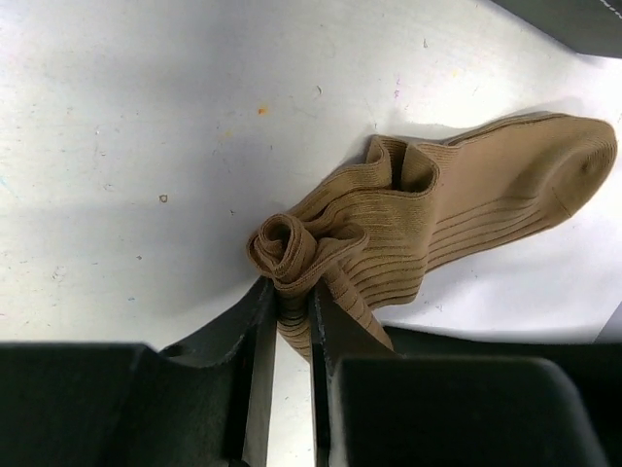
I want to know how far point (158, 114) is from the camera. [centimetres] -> Point (158, 114) sits about 11.1 cm away.
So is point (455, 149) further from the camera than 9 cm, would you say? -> Yes
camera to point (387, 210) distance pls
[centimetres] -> About 16.1 cm.
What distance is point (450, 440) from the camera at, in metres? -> 0.029 m.
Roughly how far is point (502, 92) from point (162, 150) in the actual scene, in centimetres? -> I'd say 16.0 cm.
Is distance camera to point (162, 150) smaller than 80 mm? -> No
